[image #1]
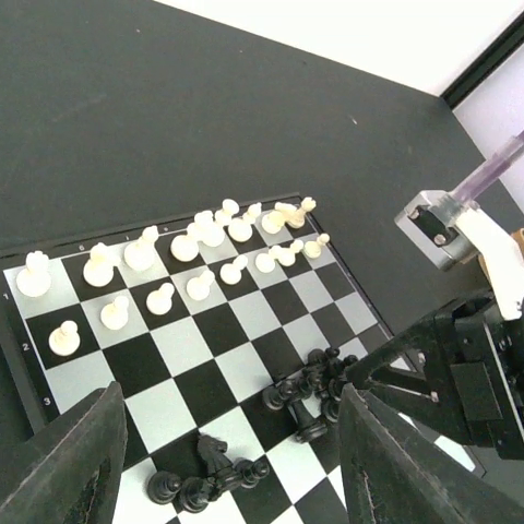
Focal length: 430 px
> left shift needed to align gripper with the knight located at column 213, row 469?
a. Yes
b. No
a.
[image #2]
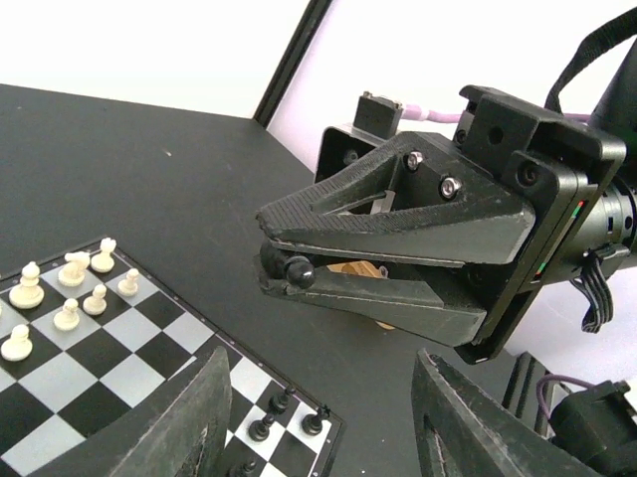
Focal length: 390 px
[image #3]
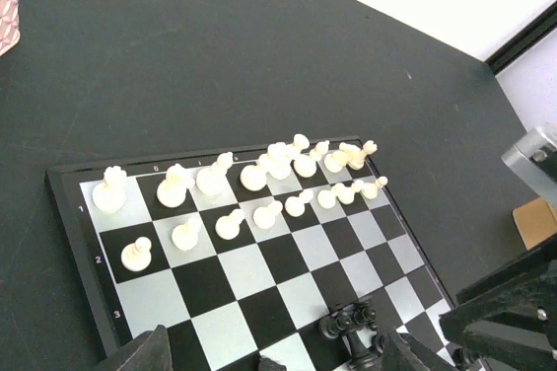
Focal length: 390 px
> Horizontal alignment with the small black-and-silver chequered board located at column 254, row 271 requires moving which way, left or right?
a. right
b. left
b.
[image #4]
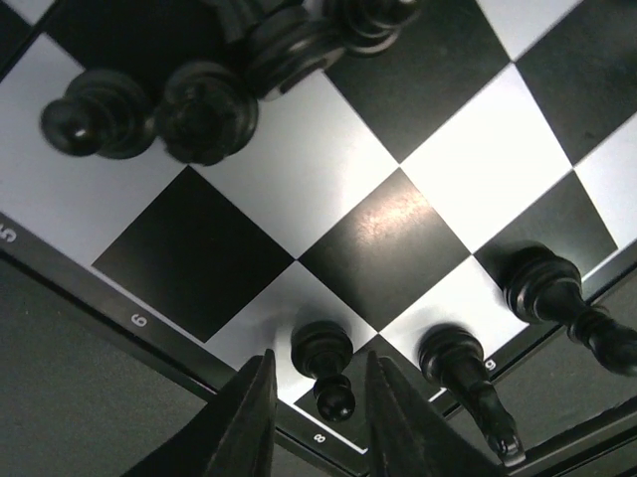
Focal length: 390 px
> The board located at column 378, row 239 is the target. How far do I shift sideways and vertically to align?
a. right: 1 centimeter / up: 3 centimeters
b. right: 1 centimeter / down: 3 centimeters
a.
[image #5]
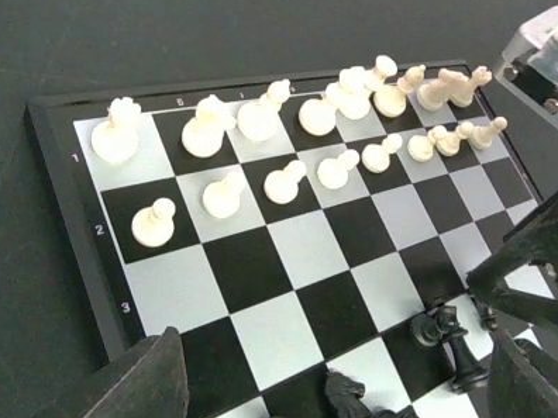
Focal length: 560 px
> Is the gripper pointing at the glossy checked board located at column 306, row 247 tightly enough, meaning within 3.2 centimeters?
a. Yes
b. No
b.
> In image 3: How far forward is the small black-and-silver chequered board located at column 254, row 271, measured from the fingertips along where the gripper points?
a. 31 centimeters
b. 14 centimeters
b.
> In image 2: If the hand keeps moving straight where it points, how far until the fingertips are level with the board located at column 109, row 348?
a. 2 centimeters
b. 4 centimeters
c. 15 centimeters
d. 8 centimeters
c.
